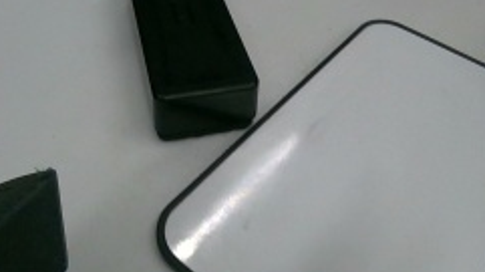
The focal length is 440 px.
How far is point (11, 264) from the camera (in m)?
0.070
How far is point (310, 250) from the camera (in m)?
0.178
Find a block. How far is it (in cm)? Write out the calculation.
Location: (188, 37)
Edges: (144, 50), (237, 32)
Span in pixels = √((237 − 144)² + (50 − 32)²) = 95 px
Real span ≈ 4.7 cm
Depth = focal length × real span / span in pixels = 440 × 4.7 / 95 = 21.8 cm
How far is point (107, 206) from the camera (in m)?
0.189
